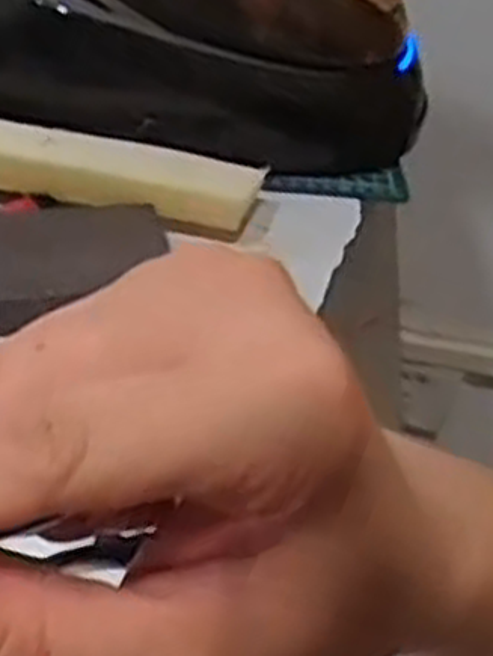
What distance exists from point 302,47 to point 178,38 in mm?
77

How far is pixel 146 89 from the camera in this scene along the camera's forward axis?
28.54 inches

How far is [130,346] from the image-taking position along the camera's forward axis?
19.2 centimetres

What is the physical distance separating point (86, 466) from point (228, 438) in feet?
0.075

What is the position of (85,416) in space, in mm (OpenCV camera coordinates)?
(-24, 13, 174)

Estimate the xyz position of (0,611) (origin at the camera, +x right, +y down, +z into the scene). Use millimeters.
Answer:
(-39, 45, 181)

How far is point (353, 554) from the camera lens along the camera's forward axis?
205mm

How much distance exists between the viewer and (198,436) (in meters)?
0.179

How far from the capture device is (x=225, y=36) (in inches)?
27.66

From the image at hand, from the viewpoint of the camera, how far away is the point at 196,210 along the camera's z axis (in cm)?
66.4

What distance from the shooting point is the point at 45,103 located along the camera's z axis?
76.5 centimetres

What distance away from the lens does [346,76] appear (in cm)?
72.4

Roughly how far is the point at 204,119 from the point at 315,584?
0.572m

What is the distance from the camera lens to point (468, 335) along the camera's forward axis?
3.854 ft

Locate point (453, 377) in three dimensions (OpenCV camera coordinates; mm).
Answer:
(206, 50, 1207)

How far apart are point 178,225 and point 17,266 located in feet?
0.392
